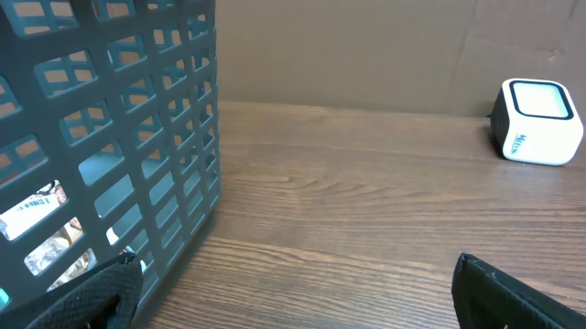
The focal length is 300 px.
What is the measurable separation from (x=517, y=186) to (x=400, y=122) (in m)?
0.224

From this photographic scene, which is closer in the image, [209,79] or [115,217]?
[115,217]

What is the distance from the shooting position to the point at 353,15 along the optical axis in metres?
0.537

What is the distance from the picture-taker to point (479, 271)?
3.07 inches

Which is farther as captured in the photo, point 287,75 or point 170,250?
point 287,75

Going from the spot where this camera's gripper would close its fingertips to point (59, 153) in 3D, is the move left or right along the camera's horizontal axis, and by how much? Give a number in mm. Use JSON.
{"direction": "left", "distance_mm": 105}

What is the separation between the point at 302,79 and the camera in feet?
2.036

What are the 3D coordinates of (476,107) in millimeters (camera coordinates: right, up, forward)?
(350, 112, 572)

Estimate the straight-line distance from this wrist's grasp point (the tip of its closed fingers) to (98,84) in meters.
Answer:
0.129

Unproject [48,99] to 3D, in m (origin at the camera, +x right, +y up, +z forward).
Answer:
(-0.102, 0.027, 0.121)

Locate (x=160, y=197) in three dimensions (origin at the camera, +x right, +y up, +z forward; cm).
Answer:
(-9.7, -2.4, 21.3)

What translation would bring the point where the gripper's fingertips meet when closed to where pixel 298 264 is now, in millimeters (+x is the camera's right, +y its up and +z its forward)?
(4, -67, 204)

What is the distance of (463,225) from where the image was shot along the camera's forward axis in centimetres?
33.9

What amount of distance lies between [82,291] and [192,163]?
18.4 cm

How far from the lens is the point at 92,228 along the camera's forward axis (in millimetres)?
157

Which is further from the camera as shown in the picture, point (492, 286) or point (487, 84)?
point (487, 84)

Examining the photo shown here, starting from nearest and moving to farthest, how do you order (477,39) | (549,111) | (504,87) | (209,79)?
(209,79) → (549,111) → (504,87) → (477,39)

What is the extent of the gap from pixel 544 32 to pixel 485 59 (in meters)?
0.088

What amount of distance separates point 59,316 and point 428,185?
41.2 cm

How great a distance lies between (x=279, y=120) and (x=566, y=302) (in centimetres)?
46.8

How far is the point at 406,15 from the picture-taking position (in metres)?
0.519

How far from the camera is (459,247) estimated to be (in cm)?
31.3

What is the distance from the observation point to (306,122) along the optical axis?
569 millimetres

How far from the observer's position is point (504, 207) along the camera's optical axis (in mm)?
363

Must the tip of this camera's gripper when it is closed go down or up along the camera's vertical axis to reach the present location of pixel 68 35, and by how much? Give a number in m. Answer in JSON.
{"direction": "up", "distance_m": 0.088}

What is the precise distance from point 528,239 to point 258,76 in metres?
0.537

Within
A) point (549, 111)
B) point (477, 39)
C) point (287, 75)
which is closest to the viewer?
point (549, 111)
